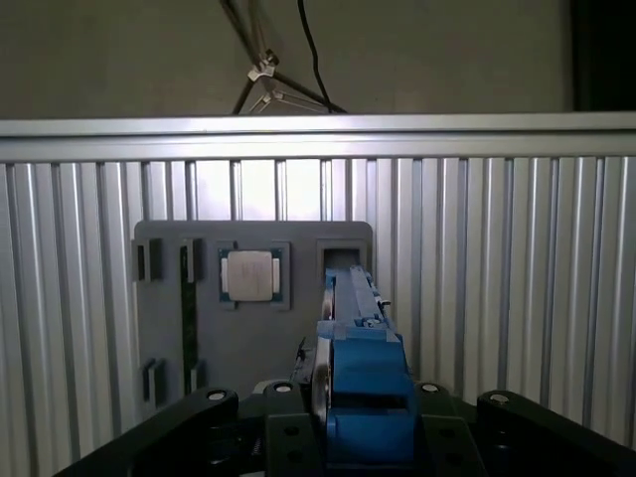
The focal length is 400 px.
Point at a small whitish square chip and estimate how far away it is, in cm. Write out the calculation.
Location: (250, 267)
Edges: (247, 250), (247, 301)
Size in pixels = 301 - 250 = 51 px
Physical size ≈ 4.2 cm
Depth = focal length * physical size / size in pixels = 400 * 4.2 / 51 = 32.9 cm
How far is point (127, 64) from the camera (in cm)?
111.3
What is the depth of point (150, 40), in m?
1.108
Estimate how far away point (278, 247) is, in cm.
32.9
